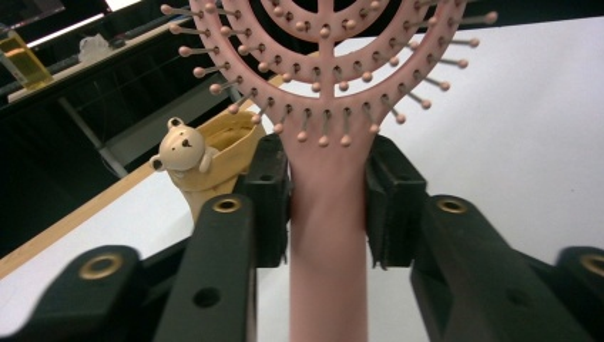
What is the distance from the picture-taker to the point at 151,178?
1.268 ft

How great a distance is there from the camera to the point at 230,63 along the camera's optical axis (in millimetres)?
91

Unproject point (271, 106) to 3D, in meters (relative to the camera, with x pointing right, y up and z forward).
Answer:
(-0.009, 0.020, 0.095)

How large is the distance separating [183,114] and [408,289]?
1.728 m

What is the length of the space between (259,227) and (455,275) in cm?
4.7

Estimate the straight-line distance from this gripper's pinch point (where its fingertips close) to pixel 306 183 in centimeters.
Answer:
2.0

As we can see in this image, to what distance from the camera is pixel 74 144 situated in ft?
4.480

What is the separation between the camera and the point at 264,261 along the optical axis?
3.33 inches

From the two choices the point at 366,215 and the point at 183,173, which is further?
the point at 183,173

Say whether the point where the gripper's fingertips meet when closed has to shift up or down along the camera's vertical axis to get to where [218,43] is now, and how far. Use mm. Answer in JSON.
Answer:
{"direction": "up", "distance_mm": 44}

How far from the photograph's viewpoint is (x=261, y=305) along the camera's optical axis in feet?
0.634

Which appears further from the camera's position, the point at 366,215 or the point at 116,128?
the point at 116,128

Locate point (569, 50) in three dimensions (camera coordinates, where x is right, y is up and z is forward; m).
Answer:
(0.269, 0.120, 0.306)

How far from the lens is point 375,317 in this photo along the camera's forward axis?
16.6 cm

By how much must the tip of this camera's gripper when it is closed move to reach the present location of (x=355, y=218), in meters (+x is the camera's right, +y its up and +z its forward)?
(0.006, -0.008, -0.018)

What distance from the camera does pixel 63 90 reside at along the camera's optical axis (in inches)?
34.30

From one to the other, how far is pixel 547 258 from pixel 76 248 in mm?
393

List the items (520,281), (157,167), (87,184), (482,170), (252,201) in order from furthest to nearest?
(87,184) > (482,170) > (157,167) > (252,201) > (520,281)

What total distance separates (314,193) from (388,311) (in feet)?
0.358

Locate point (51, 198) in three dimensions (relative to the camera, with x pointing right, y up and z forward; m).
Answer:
(-1.114, -0.128, 1.371)

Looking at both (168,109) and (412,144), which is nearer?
(412,144)

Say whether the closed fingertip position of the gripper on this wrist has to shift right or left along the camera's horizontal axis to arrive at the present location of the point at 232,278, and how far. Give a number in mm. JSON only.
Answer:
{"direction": "left", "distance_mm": 23}

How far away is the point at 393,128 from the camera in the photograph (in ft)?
0.975

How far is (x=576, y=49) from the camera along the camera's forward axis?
304 mm

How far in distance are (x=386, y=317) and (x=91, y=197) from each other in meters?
1.661

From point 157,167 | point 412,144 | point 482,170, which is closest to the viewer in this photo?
point 157,167

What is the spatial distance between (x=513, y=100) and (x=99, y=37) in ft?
4.124
